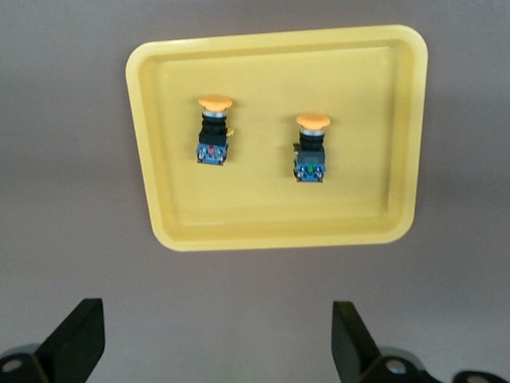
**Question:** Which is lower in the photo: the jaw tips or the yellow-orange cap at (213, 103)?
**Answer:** The jaw tips

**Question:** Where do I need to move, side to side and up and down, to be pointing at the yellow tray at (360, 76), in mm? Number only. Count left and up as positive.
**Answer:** (-145, +133)

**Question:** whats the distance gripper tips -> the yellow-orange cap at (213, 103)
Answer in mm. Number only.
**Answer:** 307

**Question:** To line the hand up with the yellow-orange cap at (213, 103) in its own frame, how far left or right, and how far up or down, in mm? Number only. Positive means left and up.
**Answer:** (+26, +102)

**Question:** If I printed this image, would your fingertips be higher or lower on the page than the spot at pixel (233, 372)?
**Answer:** Higher

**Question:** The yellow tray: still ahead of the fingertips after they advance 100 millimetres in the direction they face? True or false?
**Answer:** True

